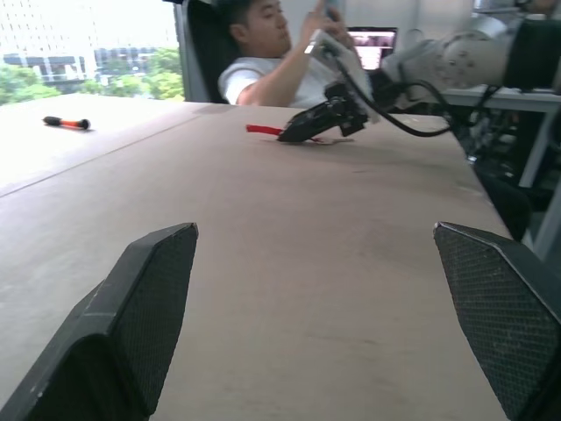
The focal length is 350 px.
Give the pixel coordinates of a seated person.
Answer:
[280,62]

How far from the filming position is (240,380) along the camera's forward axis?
5.81 inches

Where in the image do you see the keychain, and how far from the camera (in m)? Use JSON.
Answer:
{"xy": [263, 131], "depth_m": 0.479}

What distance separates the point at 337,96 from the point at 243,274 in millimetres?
260

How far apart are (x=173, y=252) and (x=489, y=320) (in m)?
0.074

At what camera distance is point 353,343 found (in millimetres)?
166

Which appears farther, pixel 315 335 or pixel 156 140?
pixel 156 140

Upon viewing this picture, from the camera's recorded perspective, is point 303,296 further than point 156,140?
No

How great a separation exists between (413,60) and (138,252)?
16.13 inches

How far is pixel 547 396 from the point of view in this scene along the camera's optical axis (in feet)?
0.204

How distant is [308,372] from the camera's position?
15.2 cm

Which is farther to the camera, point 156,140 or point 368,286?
point 156,140

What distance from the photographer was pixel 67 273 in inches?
8.41

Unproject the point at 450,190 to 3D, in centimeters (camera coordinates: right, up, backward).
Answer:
(16.2, 2.0, -32.8)

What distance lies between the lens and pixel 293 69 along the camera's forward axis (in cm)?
78.1

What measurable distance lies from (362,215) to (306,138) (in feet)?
0.624

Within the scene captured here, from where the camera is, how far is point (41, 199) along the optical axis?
0.309 meters

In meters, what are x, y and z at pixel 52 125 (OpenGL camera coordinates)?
(-0.372, 0.141, -0.555)

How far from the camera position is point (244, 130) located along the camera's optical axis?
1.741 ft
